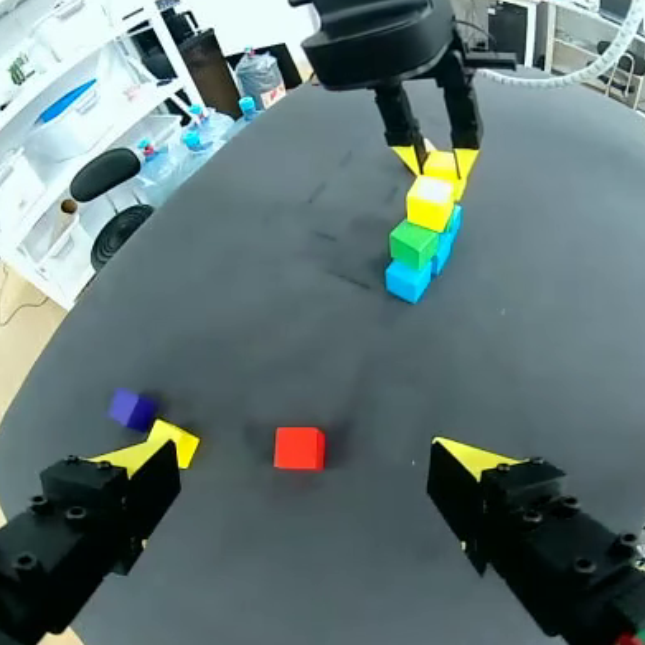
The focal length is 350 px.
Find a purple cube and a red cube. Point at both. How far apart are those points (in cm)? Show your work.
Purple cube: pixel (137, 411), depth ≈ 28.3 cm
Red cube: pixel (297, 444), depth ≈ 23.4 cm
Gap in the image plane ≈ 14.6 cm
Depth gap = 28.3 - 23.4 = 4.9 cm
Total distance = sqrt(gap in the image plane^2 + depth gap^2) = sqrt(14.6^2 + 4.9^2) = 15.4 cm
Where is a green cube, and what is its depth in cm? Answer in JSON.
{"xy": [411, 243], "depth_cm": 25.8}
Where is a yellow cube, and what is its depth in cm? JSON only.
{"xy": [429, 197], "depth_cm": 23.8}
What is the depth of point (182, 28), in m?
1.32
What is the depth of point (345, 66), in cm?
13.2
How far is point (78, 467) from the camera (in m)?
0.07
